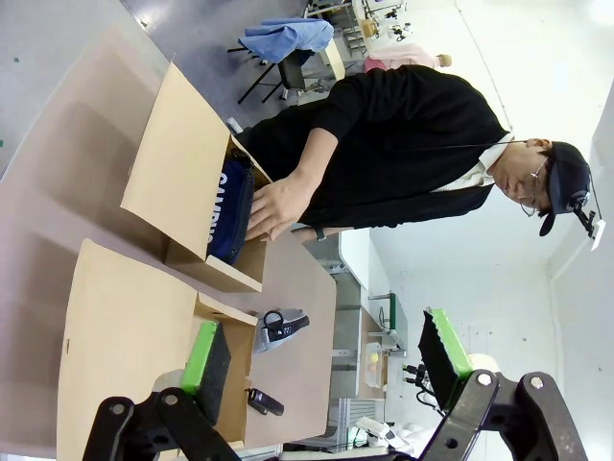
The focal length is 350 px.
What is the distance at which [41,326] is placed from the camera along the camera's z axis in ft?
1.042

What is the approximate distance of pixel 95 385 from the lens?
29.0 centimetres

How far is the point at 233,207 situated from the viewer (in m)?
0.624

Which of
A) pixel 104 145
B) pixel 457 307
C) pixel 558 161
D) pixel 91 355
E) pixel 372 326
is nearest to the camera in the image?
pixel 91 355

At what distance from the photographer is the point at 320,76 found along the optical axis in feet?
10.264

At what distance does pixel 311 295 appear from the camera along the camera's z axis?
3.663 feet

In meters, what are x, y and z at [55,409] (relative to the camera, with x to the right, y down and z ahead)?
(-0.309, 0.214, 0.308)

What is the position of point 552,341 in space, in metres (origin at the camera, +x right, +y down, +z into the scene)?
(2.524, 1.086, 2.838)

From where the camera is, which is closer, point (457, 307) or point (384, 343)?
point (384, 343)

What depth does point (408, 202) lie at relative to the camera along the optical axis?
0.861 m

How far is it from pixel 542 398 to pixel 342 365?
2.184 m

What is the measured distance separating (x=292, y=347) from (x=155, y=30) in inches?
73.83

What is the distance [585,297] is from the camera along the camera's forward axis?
8.191 ft

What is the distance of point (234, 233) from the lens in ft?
1.993

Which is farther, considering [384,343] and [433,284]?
[433,284]

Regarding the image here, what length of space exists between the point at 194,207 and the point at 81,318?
0.241 m

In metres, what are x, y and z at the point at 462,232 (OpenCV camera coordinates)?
(1.549, -0.028, 3.223)

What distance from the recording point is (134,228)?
48.0 centimetres

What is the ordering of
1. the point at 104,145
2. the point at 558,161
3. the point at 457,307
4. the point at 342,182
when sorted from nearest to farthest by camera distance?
the point at 104,145 < the point at 558,161 < the point at 342,182 < the point at 457,307

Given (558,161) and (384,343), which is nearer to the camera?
(558,161)

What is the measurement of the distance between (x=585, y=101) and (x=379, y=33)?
2207 mm

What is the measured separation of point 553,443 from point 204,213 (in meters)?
0.513

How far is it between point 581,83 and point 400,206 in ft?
9.936
